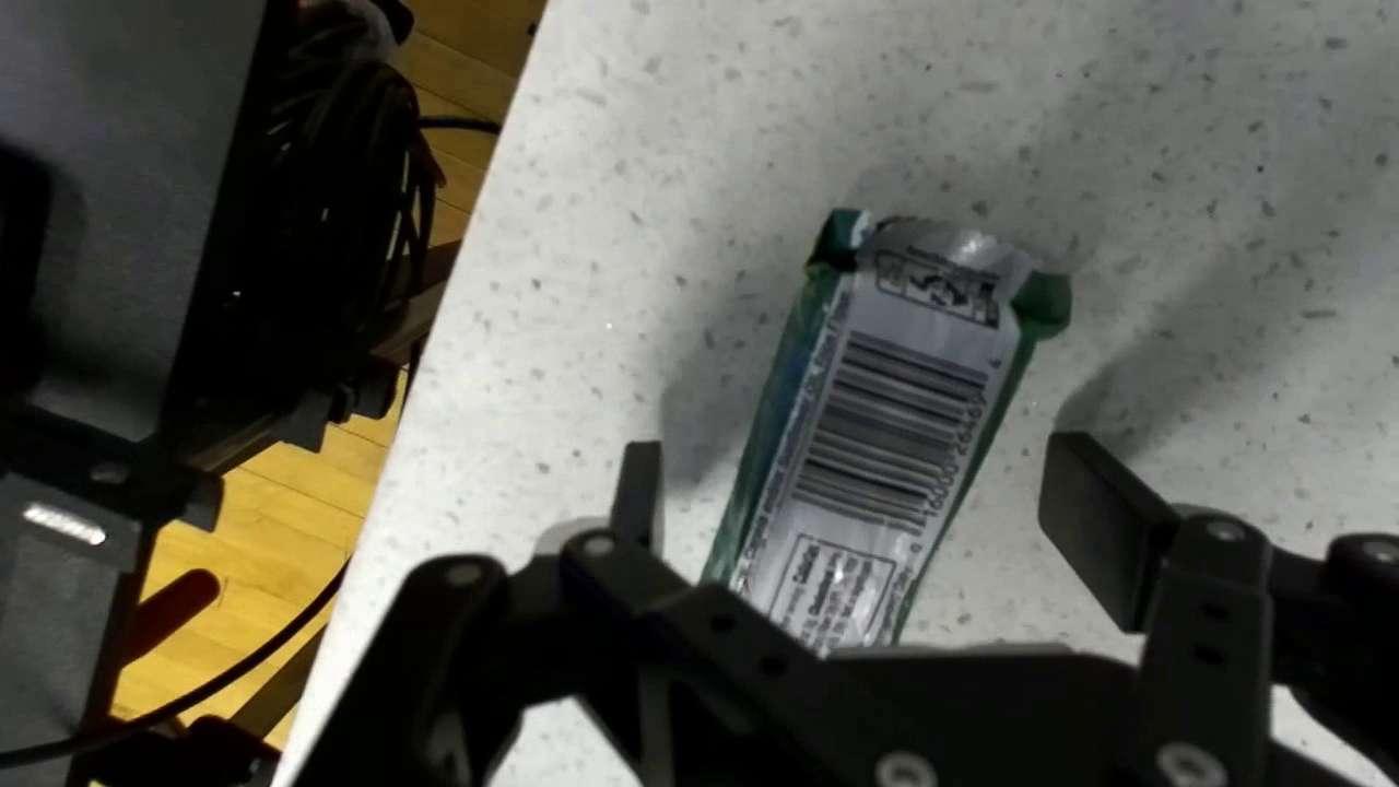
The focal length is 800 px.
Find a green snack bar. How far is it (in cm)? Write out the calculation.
Pixel: (930, 304)
Edge pixels: (771, 370), (972, 479)
Apparent size = √((972 − 771)² + (479 − 370)²) = 229 px
Real size ≈ 4.0 cm
Distance from the camera = focal length × real size ÷ apparent size = 800 × 4.0 ÷ 229 = 14.0 cm
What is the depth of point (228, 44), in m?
0.20
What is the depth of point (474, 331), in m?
0.16
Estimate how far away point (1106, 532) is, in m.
0.14
